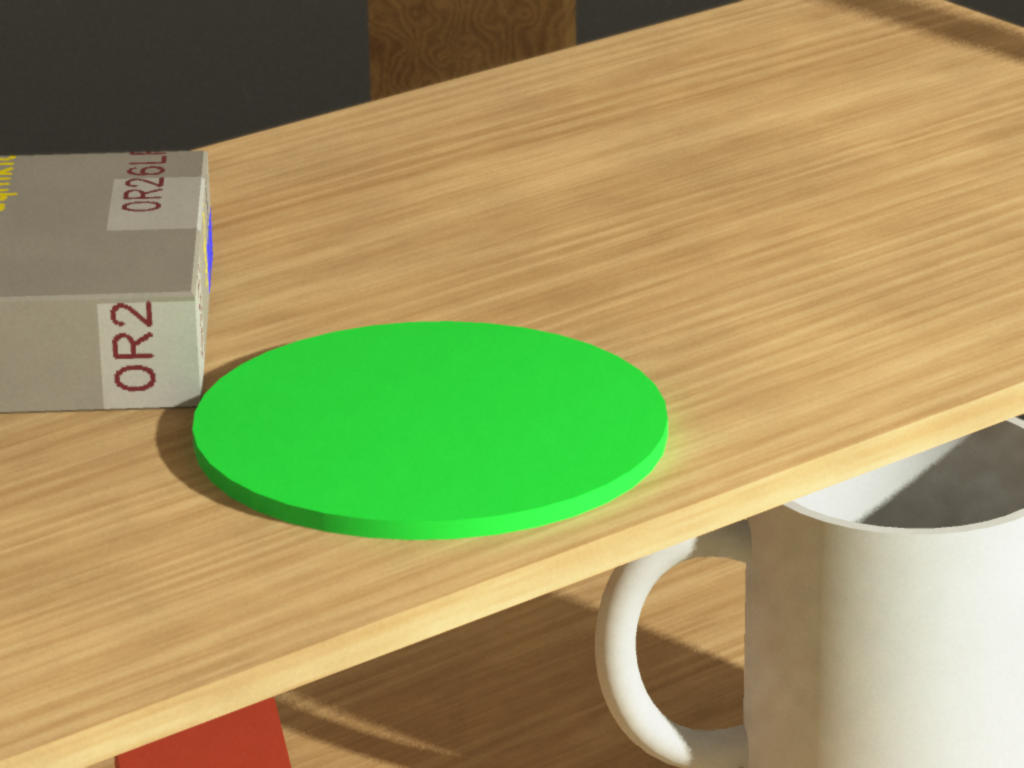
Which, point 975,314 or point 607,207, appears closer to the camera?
point 975,314

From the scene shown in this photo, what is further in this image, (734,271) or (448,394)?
(734,271)

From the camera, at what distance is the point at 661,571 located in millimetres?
861

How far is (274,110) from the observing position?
3622 mm

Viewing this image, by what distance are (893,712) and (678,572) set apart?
186 mm

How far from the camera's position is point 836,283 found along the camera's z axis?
2.650ft

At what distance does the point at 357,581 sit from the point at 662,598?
1.110 ft

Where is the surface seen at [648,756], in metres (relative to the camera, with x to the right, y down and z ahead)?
(0.035, 0.096, 0.931)

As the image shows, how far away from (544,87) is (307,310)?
15.3 centimetres

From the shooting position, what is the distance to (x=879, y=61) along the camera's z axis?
3.092ft

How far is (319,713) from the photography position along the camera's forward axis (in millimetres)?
953

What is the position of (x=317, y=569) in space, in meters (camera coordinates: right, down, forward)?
(-0.037, 0.035, 0.684)

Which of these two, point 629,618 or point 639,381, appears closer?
point 639,381

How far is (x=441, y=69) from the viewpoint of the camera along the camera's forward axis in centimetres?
351.6

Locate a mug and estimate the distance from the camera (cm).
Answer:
[859,621], 83.7 cm

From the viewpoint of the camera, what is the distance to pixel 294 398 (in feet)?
2.45

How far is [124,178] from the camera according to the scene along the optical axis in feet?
2.62

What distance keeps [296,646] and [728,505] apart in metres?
0.10
